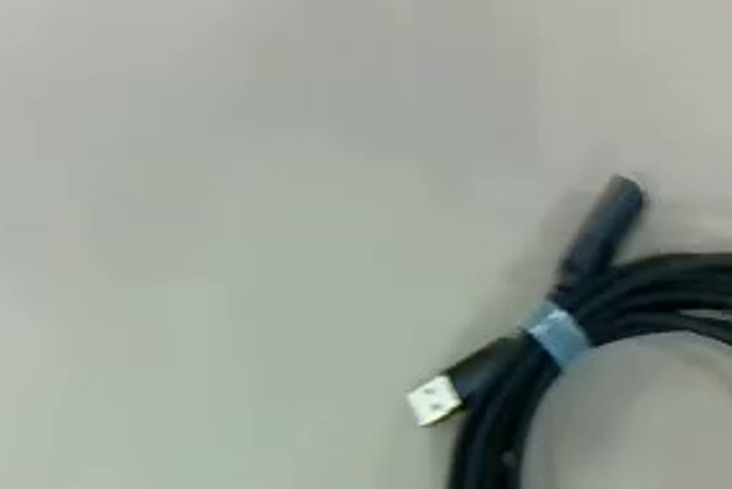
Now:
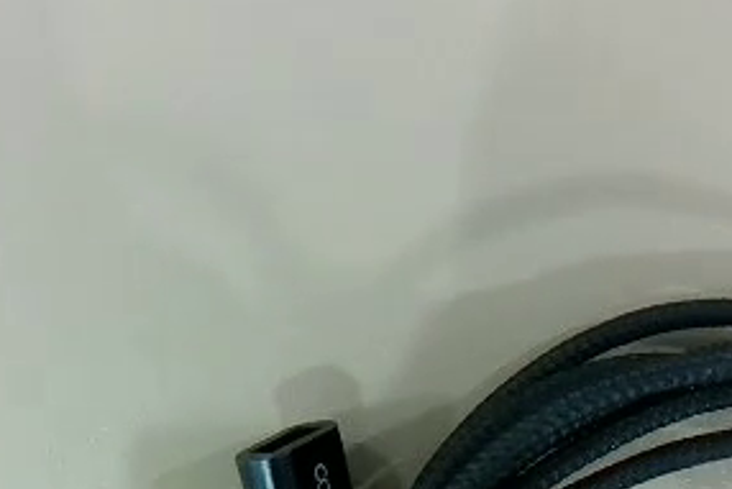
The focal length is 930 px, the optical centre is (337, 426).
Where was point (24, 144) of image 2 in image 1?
[467, 0]
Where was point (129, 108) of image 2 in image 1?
[524, 4]
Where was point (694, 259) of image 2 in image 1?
out of view
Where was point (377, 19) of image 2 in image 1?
[650, 8]
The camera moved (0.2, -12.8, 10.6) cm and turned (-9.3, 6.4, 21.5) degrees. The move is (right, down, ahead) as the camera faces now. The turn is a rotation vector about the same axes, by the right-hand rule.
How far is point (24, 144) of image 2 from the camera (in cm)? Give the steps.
In image 1: (467, 0)
Lens distortion: too large to triangulate
Depth by eye ≈ 13.3 cm
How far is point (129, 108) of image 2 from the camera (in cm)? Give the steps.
In image 1: (524, 4)
Lens distortion: too large to triangulate
Depth by eye ≈ 13.2 cm
